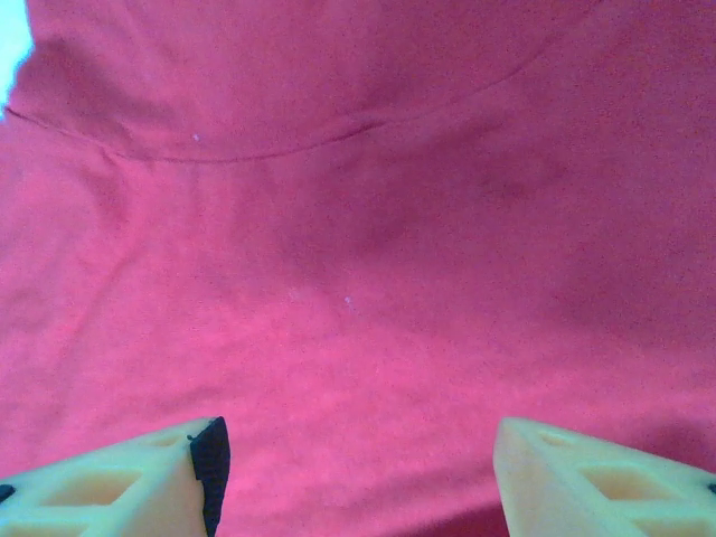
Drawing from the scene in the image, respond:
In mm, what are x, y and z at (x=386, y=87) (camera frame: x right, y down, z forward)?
(8, -54, 127)

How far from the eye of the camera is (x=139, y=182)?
152mm

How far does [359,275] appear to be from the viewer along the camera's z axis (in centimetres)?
13.4

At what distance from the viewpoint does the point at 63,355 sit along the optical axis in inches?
6.61

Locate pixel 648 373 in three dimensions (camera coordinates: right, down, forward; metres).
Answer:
(0.077, 0.027, 0.116)

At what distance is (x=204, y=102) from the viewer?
14.3cm

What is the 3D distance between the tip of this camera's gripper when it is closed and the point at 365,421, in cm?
4.6

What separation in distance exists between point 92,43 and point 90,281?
3.32 inches

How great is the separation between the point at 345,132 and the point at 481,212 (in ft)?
0.15

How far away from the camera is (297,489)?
14.6cm

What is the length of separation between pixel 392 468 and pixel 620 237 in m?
0.09

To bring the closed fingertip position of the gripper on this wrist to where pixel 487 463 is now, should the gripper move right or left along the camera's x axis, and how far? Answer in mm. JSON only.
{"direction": "right", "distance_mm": 37}

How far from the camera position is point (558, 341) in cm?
12.1

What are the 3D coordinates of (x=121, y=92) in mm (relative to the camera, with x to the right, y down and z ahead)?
(-82, -63, 151)

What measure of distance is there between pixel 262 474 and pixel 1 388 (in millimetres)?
119

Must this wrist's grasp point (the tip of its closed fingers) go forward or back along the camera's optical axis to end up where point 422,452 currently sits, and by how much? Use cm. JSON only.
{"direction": "forward", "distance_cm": 4.1}

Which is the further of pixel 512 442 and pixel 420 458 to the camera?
pixel 420 458

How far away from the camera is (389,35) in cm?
12.6

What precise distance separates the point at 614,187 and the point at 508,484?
0.08 metres

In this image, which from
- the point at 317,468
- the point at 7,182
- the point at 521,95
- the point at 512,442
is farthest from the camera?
the point at 7,182

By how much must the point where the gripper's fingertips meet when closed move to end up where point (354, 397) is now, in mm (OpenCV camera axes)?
(-2, 4, 45)

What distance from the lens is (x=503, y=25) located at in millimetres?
118

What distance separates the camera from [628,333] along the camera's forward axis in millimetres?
116

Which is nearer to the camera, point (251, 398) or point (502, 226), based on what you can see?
point (502, 226)

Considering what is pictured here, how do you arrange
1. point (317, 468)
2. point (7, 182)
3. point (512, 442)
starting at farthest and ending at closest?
point (7, 182)
point (317, 468)
point (512, 442)

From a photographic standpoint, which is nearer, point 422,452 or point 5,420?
point 422,452
